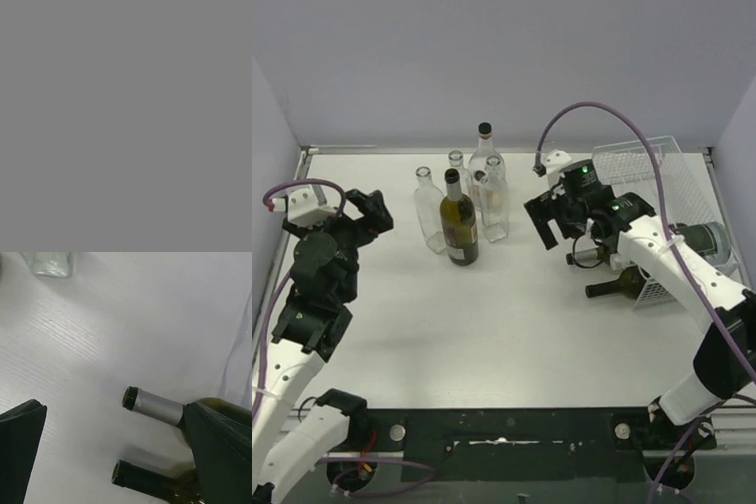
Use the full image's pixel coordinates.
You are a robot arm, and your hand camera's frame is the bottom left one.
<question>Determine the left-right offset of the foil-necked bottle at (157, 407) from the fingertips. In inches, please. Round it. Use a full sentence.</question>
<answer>The side-to-side move that centers the gripper on the foil-necked bottle at (157, 407) is 2 in right.</answer>
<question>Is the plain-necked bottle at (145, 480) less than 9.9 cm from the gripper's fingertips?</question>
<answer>no</answer>
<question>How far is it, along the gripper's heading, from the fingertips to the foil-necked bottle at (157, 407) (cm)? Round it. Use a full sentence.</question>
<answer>To be level with the foil-necked bottle at (157, 407), the gripper must still advance 7 cm.</answer>
